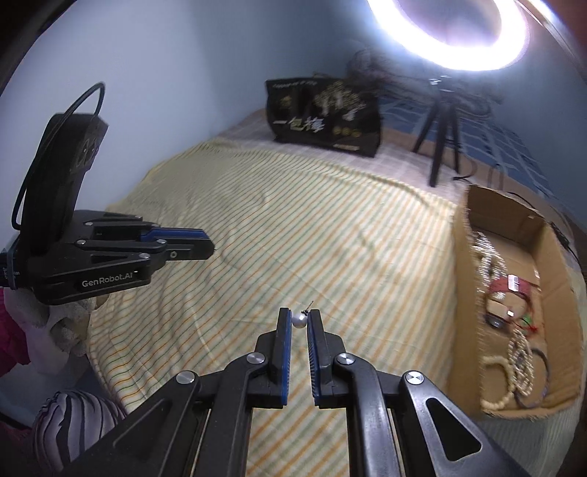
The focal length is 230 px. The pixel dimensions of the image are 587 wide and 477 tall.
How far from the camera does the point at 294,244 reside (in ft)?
0.870

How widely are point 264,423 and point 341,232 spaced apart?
0.727 ft

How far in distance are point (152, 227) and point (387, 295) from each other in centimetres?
22.5

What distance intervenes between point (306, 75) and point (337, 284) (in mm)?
880

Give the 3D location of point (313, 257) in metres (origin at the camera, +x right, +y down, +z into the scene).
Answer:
(0.021, 0.002, 0.249)

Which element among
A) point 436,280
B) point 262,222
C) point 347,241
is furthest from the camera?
point 262,222

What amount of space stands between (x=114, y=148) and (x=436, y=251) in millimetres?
627

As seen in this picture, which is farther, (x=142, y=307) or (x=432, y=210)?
(x=432, y=210)

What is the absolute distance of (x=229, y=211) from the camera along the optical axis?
317 millimetres

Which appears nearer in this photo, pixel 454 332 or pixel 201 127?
pixel 454 332

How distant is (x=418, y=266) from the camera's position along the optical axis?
0.225 metres

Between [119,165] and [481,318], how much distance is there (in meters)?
0.647

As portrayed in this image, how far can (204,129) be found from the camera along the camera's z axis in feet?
1.691

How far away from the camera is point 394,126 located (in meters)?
0.528

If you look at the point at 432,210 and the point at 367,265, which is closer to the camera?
the point at 367,265

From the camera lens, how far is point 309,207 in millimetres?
305

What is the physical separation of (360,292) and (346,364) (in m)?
0.147

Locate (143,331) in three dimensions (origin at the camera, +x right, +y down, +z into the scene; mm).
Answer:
(-177, 89, 210)

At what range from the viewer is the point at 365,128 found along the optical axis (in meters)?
0.353

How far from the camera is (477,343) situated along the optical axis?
11.4cm

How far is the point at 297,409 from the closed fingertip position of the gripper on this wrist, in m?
0.093

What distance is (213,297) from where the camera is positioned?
0.232 metres

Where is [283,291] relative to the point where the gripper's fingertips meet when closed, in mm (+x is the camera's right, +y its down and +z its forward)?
(-13, 0, 97)

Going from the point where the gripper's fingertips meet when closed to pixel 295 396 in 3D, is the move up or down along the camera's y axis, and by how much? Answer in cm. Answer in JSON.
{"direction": "down", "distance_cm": 8.1}

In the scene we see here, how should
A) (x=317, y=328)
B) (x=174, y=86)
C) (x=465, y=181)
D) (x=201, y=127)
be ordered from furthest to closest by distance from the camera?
(x=201, y=127), (x=174, y=86), (x=465, y=181), (x=317, y=328)

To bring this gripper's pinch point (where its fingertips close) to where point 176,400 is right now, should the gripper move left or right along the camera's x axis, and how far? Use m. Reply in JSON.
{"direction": "left", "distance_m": 0.038}

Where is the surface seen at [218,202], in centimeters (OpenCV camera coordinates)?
(-12.0, -8.2, 33.5)
